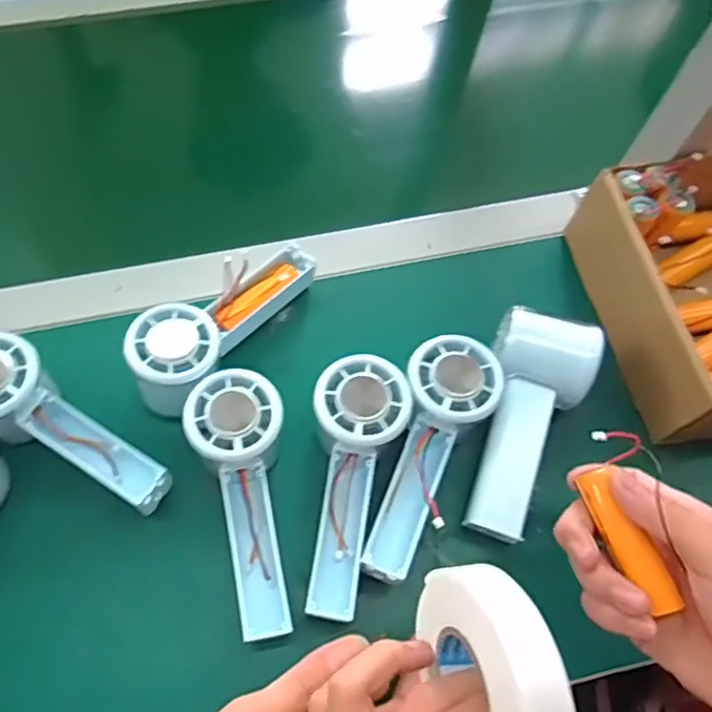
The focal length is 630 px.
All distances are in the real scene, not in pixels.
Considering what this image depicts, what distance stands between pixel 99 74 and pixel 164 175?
19.1 cm

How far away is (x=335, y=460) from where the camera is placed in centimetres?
38.5

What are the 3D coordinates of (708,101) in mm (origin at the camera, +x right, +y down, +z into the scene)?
(228, -167, 444)

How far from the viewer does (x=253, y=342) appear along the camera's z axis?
45.1cm

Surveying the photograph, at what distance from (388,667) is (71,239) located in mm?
1001

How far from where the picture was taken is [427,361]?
0.401 metres

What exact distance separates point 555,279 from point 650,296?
0.098 meters

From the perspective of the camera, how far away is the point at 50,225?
103.9cm

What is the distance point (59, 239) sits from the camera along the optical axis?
1.055m

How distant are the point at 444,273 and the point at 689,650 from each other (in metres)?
0.298

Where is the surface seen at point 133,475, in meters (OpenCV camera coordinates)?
(-0.143, 0.076, 0.392)

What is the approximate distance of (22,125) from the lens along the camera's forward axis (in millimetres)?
962

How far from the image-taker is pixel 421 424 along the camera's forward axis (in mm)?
400

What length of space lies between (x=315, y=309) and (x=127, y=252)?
2.477ft

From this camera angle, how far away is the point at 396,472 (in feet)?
1.292

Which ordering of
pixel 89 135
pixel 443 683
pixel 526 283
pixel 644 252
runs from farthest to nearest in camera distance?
pixel 89 135, pixel 526 283, pixel 644 252, pixel 443 683

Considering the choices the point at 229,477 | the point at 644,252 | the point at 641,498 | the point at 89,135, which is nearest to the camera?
the point at 641,498

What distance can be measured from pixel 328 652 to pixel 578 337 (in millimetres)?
246

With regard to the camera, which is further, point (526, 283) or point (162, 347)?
point (526, 283)

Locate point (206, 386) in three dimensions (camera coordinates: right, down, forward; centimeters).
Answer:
(-9.2, 1.9, 37.7)

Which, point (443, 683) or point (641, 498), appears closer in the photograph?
point (443, 683)

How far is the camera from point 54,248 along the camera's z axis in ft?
3.452

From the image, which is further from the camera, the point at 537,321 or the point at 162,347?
the point at 537,321
